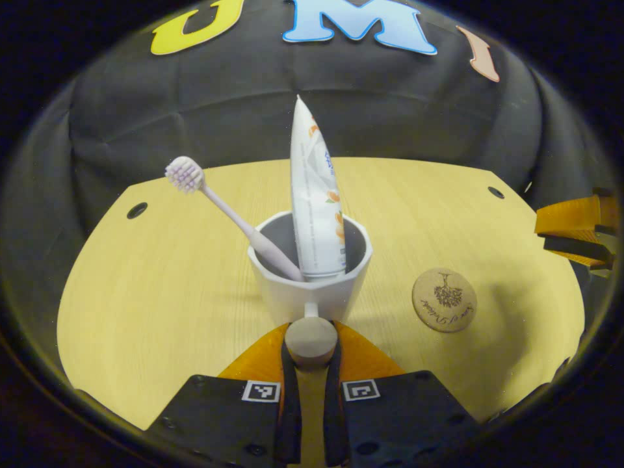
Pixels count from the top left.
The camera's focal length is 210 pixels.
depth from camera for point <429, 240> 274 mm.
Which is closer to where the photo was taken from, point <139, 310> or point <462, 276>? Point <139, 310>.
Which is closer to the camera if you compare point <379, 273> and point <422, 166>? Point <379, 273>.
Tell me the distance from the camera to point <173, 352>. 148 mm.
depth from camera for point <394, 125> 454 mm.
So how far is point <139, 310> from point <462, 276>? 425 mm.
